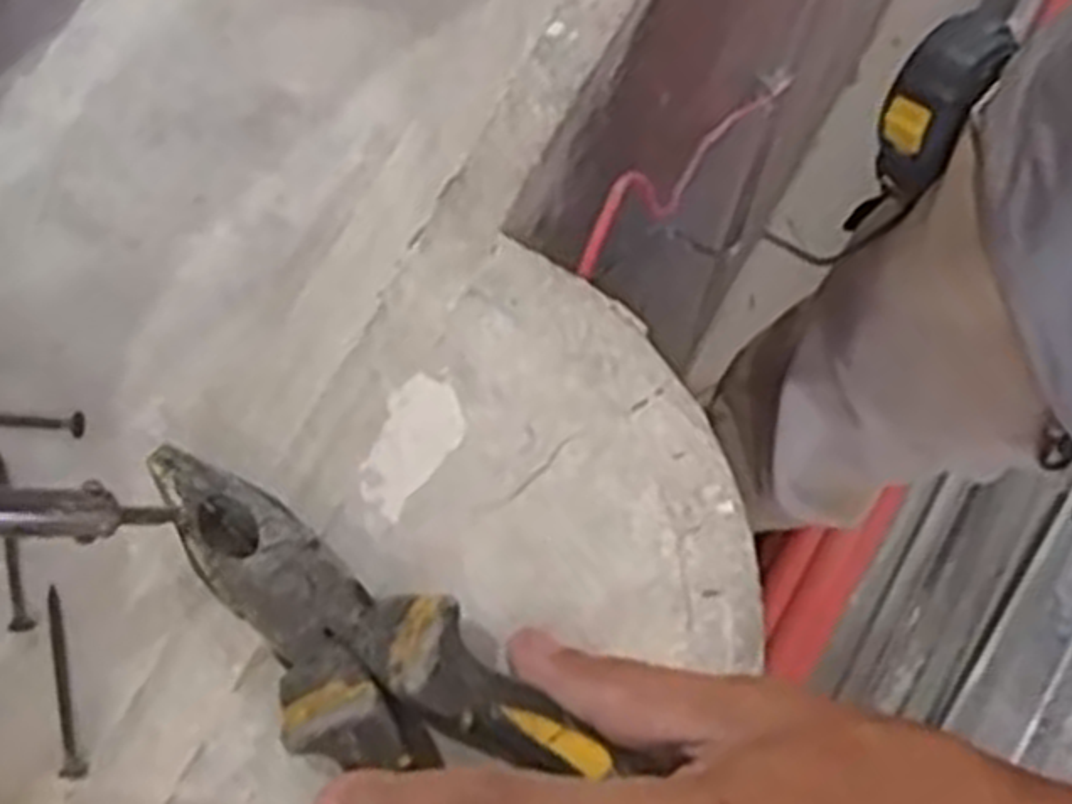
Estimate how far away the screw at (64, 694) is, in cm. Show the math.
Edge pixels: (56, 587), (72, 779)
Actual span ≈ 4.8 cm
Span in pixels = √((72 - 56)² + (779 - 587)²) = 193 px
Focal length ≈ 1270 px
Distance from the camera = focal length × actual span / span in pixels = 1270 × 4.8 / 193 = 31.6 cm
